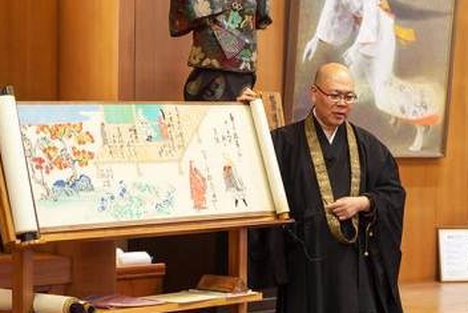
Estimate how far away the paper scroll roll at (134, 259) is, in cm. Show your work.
Opposite edges: (116, 257), (152, 258)
True size: about 14.8 cm
Size in pixels = sqrt((152 - 116)^2 + (258 - 257)^2) = 36 px
Focal length: about 1300 px
Distance = focal length * true size / size in pixels = 1300 * 14.8 / 36 = 534.4 cm
